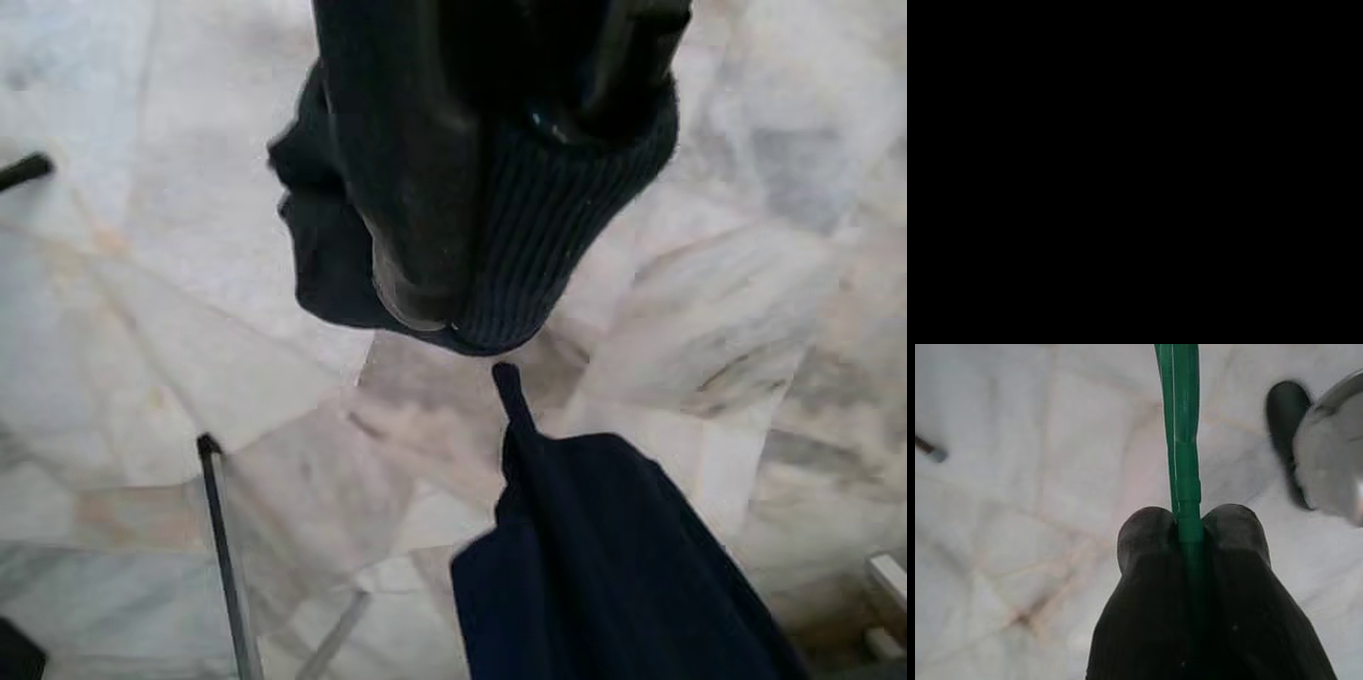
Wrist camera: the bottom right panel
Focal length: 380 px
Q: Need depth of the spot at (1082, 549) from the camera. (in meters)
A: ~0.676 m
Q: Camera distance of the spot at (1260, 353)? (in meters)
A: ~0.531 m
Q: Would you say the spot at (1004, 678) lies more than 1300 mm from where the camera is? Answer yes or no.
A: no
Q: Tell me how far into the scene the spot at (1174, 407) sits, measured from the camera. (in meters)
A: ~0.082 m
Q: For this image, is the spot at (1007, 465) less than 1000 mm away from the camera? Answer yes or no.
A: yes
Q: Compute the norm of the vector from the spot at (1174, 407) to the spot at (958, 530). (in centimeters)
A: ~77.1 cm
